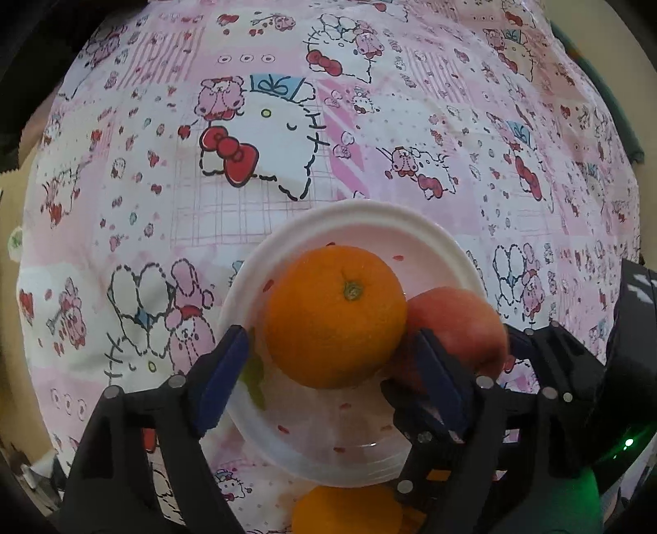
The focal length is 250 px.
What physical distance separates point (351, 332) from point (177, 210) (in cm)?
13.9

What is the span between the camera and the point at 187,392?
2.61 inches

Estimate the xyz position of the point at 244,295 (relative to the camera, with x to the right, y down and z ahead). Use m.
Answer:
(-0.048, 0.018, 0.136)

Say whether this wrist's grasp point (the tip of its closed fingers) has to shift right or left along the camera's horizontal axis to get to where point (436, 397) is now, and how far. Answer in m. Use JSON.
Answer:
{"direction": "right", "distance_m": 0.039}

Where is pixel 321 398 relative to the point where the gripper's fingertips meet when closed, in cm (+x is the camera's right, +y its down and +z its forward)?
(-0.6, 5.7, 2.4)

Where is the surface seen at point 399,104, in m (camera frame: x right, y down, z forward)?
(0.071, -0.163, 0.216)

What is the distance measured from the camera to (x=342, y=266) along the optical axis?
99mm

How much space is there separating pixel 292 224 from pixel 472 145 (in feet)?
0.734

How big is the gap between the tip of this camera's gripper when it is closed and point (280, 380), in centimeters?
5.5

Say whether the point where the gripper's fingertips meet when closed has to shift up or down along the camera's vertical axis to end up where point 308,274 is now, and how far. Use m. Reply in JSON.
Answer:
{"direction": "up", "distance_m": 0.030}

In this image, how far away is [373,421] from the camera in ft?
0.523

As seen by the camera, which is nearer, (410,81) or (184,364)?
(184,364)

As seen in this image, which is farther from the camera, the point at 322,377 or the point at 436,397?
the point at 322,377

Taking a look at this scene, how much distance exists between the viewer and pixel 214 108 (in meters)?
0.165

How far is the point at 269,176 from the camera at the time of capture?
0.167 m

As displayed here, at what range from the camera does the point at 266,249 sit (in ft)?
0.465

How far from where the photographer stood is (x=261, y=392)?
13.8 centimetres

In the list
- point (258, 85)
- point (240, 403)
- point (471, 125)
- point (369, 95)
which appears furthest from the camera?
point (471, 125)

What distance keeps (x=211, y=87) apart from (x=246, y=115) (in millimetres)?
54

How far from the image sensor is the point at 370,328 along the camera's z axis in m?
0.097

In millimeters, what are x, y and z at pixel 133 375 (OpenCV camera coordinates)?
(-135, 77, 121)

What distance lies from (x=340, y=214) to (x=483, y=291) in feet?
0.422

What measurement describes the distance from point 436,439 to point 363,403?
0.075m

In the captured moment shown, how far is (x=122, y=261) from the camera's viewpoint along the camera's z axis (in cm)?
13.0

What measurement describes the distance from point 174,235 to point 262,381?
110 mm

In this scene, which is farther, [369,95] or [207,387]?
[369,95]

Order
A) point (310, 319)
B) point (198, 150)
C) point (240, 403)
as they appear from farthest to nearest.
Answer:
1. point (198, 150)
2. point (240, 403)
3. point (310, 319)
